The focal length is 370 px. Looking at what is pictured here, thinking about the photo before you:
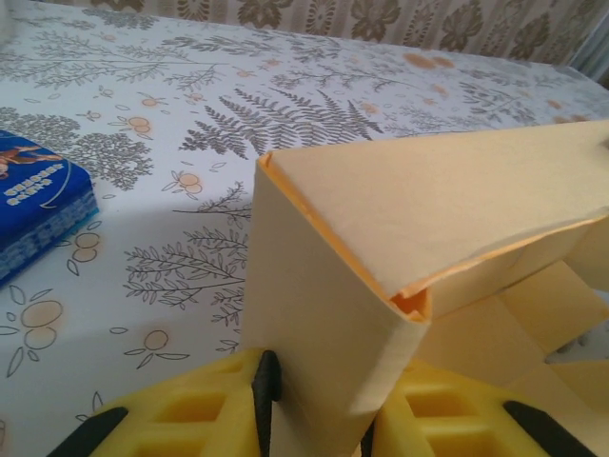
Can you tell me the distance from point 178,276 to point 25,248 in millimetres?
57

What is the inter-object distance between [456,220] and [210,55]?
0.31m

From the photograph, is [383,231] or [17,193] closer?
[383,231]

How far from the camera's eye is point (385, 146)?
0.08 m

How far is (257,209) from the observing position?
0.08 meters

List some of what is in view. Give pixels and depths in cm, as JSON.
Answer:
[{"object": "small blue box", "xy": [37, 205], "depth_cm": 13.8}]

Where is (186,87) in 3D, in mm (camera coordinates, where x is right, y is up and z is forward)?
(-89, 104, 269)

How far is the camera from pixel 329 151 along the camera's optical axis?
0.07m

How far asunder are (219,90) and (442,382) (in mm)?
262

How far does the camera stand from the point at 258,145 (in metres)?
0.24

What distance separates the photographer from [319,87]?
322 mm

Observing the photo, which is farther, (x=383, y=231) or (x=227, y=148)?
(x=227, y=148)

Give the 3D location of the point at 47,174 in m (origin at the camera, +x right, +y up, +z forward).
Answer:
(-0.103, 0.022, 0.145)

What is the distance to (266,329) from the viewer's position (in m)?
0.09

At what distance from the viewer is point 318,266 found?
6.2 centimetres

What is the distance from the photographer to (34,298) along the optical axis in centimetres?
14.1

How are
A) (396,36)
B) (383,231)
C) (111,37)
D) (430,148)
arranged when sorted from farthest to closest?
(396,36), (111,37), (430,148), (383,231)

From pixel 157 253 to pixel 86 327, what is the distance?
0.04m
